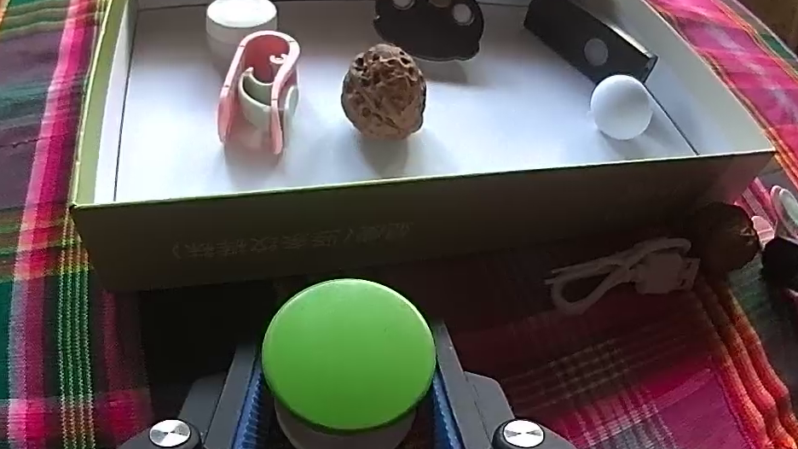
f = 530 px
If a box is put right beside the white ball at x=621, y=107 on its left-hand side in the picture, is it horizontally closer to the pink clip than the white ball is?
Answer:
Yes.
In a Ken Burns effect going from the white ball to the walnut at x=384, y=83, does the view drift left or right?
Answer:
Left.
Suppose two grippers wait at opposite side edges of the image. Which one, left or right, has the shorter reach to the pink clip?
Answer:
Left.
